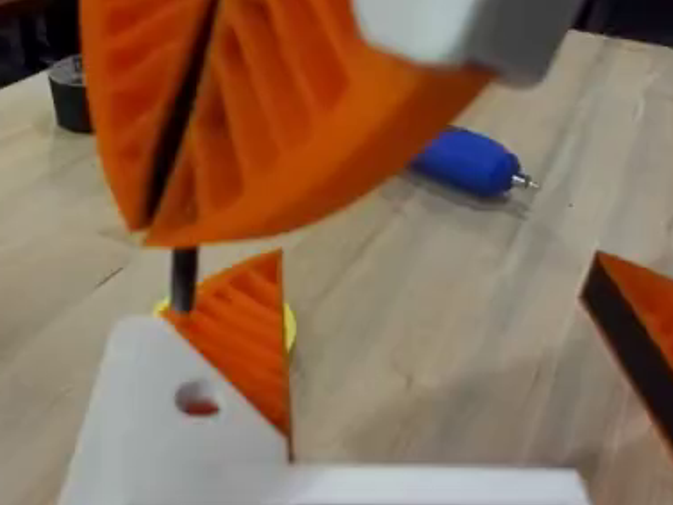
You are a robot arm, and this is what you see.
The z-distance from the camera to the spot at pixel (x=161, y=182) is 13 centimeters.
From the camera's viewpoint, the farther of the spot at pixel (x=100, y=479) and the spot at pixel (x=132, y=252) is the spot at pixel (x=132, y=252).
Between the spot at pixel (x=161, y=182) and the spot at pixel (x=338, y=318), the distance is 29 centimeters.
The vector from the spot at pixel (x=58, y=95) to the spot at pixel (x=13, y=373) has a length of 32 centimeters.
